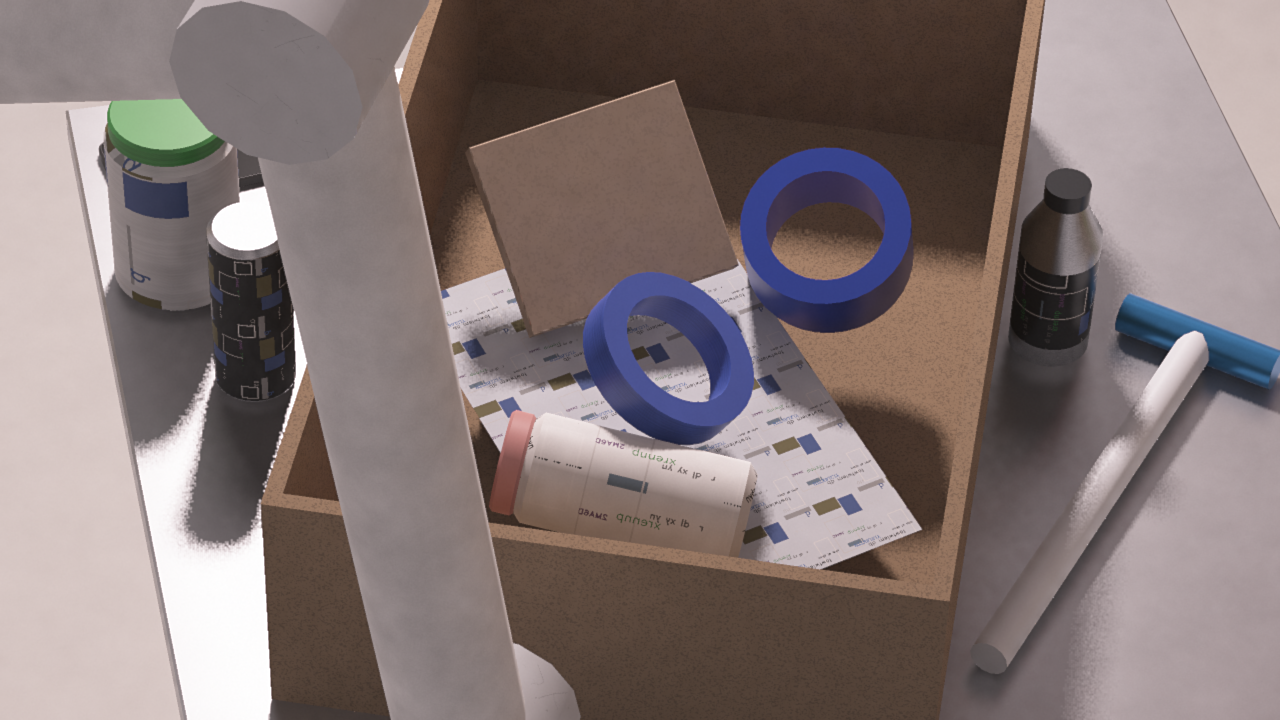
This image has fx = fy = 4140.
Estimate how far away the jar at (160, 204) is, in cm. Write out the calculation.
Real size ≈ 8.5 cm
Edge pixels: (109, 207), (239, 200)
Size in the image = sqrt((239 - 109)^2 + (207 - 200)^2) = 130 px
Depth = focal length * real size / size in the image = 4140 * 8.5 / 130 = 270.7 cm
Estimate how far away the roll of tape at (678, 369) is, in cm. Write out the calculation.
Real size ≈ 10.9 cm
Edge pixels: (607, 294), (729, 423)
Size in the image = sqrt((729 - 607)^2 + (423 - 294)^2) = 178 px
Depth = focal length * real size / size in the image = 4140 * 10.9 / 178 = 253.5 cm
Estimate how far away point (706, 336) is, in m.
2.58
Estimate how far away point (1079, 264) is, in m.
2.67
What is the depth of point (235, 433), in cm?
266.8
